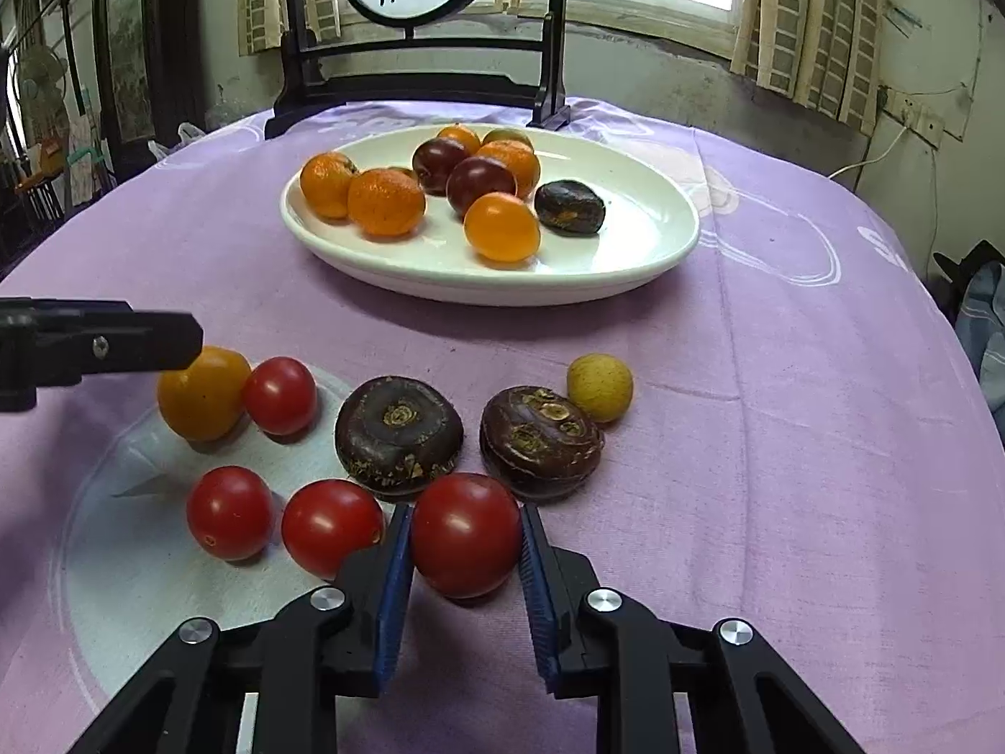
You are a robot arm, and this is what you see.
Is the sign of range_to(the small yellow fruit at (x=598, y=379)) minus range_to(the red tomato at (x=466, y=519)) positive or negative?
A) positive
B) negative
A) positive
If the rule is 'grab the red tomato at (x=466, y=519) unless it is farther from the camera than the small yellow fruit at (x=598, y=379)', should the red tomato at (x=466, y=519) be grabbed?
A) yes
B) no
A) yes
